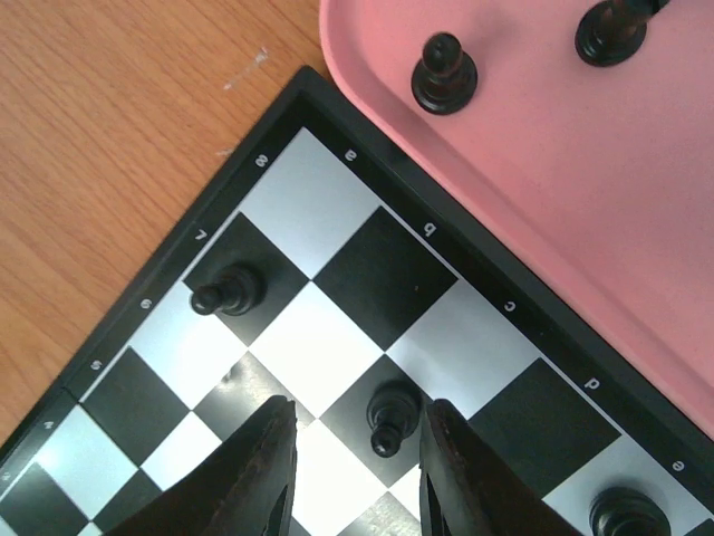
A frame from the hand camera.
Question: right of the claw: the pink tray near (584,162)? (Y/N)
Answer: Y

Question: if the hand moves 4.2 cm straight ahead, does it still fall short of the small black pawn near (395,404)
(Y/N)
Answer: N

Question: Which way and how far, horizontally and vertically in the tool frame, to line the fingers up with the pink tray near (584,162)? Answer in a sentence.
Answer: The sideways and vertical offset from the gripper's axis to the pink tray near (584,162) is 0.065 m right and 0.044 m up.

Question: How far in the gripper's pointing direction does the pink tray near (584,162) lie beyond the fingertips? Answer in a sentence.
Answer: Along the tool axis, the pink tray near (584,162) sits beyond the tool tip by 0.060 m.

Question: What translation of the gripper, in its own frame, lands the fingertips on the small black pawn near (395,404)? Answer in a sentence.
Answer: The hand-frame displacement from the fingertips to the small black pawn near (395,404) is 0.010 m right, 0.021 m down and 0.028 m forward.

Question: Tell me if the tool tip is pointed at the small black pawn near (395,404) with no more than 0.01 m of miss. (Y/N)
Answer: N

